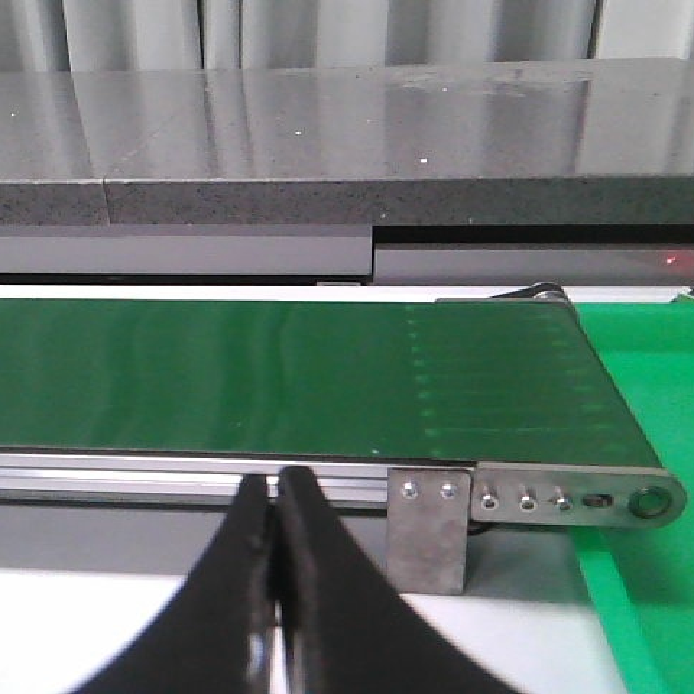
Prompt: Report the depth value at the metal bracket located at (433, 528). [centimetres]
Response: Approx. 30.5 centimetres.

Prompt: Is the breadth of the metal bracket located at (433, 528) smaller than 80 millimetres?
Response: Yes.

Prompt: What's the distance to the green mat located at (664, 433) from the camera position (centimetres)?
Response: Approx. 41.6 centimetres.

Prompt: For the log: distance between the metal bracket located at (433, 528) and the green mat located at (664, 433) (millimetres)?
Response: Approx. 195 millimetres.

